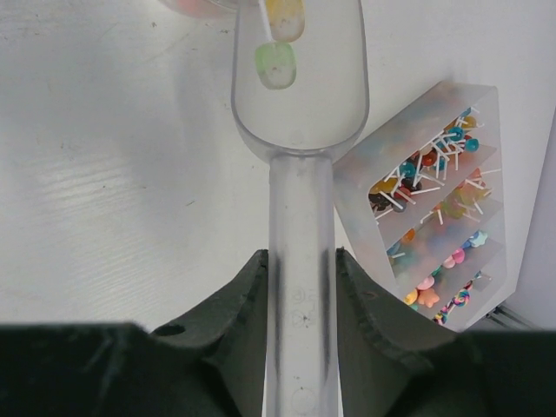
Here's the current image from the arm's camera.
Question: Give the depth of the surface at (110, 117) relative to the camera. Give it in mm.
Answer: around 233 millimeters

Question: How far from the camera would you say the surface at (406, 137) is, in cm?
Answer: around 31.8 centimeters

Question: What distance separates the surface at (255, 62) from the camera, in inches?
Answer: around 5.9 inches

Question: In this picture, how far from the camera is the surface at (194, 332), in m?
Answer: around 0.070 meters

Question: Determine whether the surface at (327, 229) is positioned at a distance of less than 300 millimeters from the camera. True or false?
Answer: true

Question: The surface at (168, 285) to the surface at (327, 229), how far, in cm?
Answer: around 19.1 centimeters

